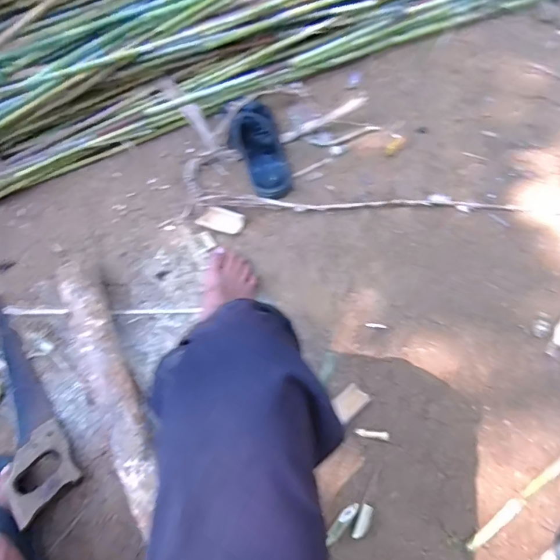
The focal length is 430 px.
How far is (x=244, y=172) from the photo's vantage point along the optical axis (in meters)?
0.957

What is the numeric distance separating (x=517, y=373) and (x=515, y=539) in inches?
9.87

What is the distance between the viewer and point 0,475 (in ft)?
2.160

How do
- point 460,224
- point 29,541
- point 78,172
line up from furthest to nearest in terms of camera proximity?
point 78,172, point 460,224, point 29,541

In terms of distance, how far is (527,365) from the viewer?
2.436 ft

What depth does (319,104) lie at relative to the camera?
1.013 meters

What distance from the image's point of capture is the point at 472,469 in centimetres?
67.8

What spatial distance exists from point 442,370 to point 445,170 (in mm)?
438

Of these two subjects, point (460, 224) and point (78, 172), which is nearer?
point (460, 224)

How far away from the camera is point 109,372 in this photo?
0.706 meters

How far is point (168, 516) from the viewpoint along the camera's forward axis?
0.950 ft

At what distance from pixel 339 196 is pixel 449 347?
14.89 inches

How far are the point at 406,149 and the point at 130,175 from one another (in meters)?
0.606

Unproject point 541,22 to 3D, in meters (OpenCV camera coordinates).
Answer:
(0.658, -0.648, 1.094)

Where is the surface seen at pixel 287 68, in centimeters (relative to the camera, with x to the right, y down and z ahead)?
(1.8, -49.4, 101.3)

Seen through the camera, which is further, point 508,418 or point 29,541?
point 508,418

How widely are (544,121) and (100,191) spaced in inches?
39.36

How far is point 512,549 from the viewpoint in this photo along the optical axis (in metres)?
0.617

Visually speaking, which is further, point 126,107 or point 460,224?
point 126,107

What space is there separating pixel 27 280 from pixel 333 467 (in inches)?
26.40

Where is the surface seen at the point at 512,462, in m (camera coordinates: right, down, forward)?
(0.361, 0.284, 0.674)

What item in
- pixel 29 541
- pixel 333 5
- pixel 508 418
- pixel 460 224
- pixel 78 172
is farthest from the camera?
pixel 333 5

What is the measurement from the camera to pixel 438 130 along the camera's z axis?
96.3cm
